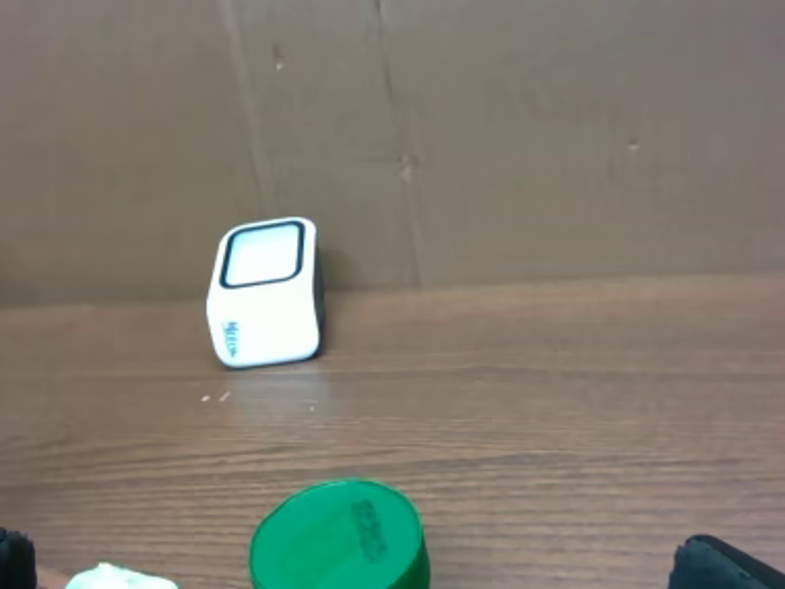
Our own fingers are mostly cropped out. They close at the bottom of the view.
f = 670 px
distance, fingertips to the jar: 153 mm
